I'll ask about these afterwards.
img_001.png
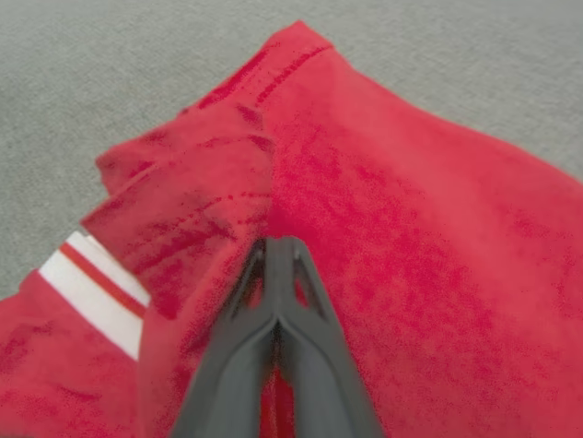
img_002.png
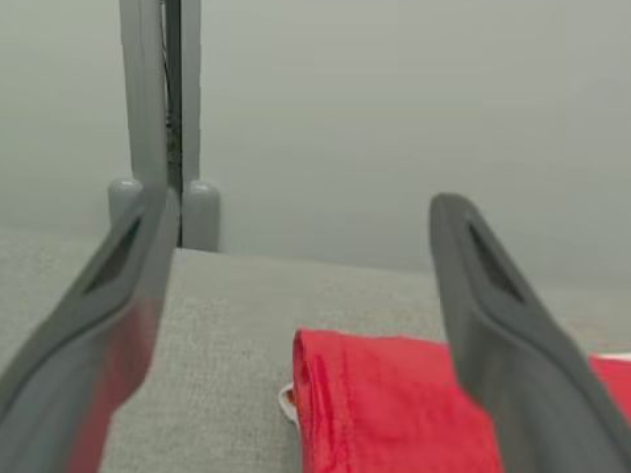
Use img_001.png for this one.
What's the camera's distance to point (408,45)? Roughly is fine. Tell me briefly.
Point (408,45) appears at a camera distance of 24 centimeters.
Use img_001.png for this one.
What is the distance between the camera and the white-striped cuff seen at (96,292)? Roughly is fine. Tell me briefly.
In camera coordinates, the white-striped cuff seen at (96,292) has a depth of 13 centimeters.
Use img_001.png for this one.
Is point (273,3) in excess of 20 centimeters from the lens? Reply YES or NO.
YES.
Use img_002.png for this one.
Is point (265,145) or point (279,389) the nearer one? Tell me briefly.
Between point (265,145) and point (279,389), the one that comes first in depth is point (279,389).
